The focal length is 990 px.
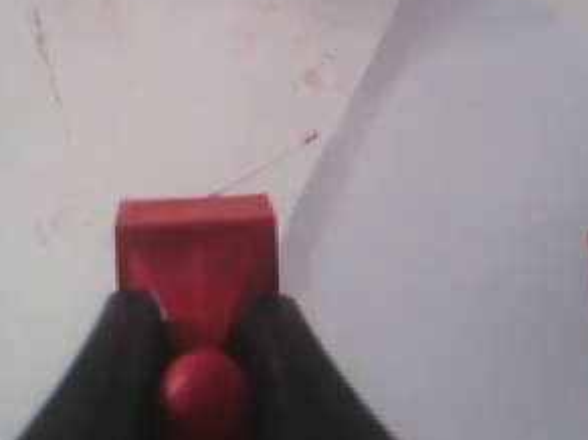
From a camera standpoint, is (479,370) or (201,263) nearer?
(201,263)

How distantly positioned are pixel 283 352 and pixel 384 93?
0.338 ft

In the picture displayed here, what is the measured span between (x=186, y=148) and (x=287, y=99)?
2.7 centimetres

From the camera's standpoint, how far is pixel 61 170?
234mm

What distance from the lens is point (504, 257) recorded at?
192 millimetres

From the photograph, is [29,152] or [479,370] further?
[29,152]

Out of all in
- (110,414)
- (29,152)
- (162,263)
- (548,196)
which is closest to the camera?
(110,414)

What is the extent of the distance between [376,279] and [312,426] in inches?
4.50

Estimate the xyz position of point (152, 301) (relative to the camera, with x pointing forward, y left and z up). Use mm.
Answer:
(114, 16, -9)

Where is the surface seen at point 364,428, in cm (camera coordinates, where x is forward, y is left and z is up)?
(9.1, -0.6, -1.8)

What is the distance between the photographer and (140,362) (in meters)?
0.101

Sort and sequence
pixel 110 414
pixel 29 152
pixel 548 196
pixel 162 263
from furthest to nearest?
pixel 29 152 > pixel 548 196 > pixel 162 263 > pixel 110 414

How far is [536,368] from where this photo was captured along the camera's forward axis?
0.192 m

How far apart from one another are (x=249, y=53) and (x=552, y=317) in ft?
0.258

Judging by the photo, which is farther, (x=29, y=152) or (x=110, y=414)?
(x=29, y=152)

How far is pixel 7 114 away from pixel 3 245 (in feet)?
0.109

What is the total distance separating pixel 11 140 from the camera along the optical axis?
23.9 cm

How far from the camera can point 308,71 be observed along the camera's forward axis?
20.3cm

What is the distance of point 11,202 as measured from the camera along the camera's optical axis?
0.242 metres

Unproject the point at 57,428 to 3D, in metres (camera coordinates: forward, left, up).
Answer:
(0.088, 0.021, -0.018)

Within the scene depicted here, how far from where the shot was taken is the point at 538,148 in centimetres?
18.6

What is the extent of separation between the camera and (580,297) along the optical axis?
0.187 meters
